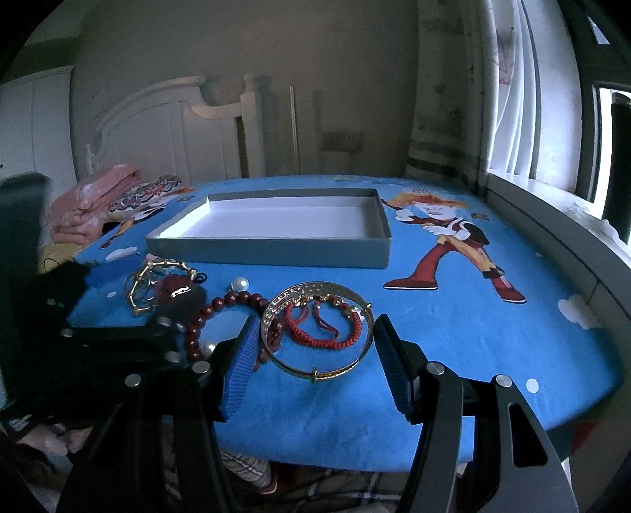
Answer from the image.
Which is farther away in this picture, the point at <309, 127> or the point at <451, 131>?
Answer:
point at <309, 127>
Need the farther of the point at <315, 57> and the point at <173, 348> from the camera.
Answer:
point at <315, 57>
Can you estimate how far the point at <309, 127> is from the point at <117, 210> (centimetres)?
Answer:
88.2
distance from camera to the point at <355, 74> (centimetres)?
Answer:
79.2
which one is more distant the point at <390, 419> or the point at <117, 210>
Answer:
point at <117, 210>
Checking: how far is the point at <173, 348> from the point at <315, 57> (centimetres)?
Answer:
113.3
